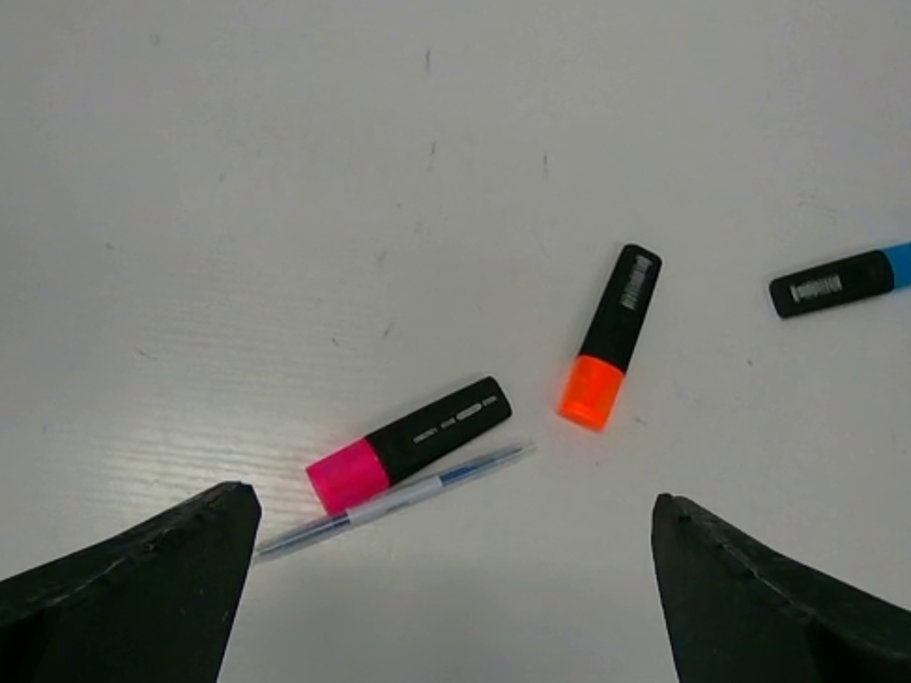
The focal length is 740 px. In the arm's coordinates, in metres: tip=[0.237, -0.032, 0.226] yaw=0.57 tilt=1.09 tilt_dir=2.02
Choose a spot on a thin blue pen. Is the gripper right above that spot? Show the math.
Thin blue pen: at (431, 487)
Spot straight below the gripper: (371, 543)
Gap right in the picture ≈ 0.028 m
Gap up in the picture ≈ 0.027 m
Picture right, in the arm's axes = (cos(yaw), sin(yaw)) = (cos(0.57), sin(0.57)) = (0.842, 0.540)
Picture up, in the arm's axes = (-sin(yaw), cos(yaw)) = (-0.540, 0.842)
Move = gap right × picture right + gap up × picture up = 0.028 × (0.842, 0.540) + 0.027 × (-0.540, 0.842) = (0.009, 0.038) m
Target = tip + move = (0.237, -0.032) + (0.009, 0.038) = (0.246, 0.006) m
Length of the move = √(0.009² + 0.038²) = 0.039 m
Lined up (within 0.02 m)? 0.039 ≥ 0.02, so no
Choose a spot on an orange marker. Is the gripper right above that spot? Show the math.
Orange marker: at (618, 322)
Spot straight below the gripper: (371, 543)
Gap right in the picture ≈ 0.123 m
Gap up in the picture ≈ 0.115 m
Picture right, in the arm's axes = (cos(yaw), sin(yaw)) = (cos(0.57), sin(0.57)) = (0.842, 0.540)
Picture up, in the arm's axes = (-sin(yaw), cos(yaw)) = (-0.540, 0.842)
Move = gap right × picture right + gap up × picture up = 0.123 × (0.842, 0.540) + 0.115 × (-0.540, 0.842) = (0.041, 0.163) m
Target = tip + move = (0.237, -0.032) + (0.041, 0.163) = (0.278, 0.131) m
Length of the move = √(0.041² + 0.163²) = 0.168 m
Lined up (within 0.02 m)? 0.168 ≥ 0.02, so no
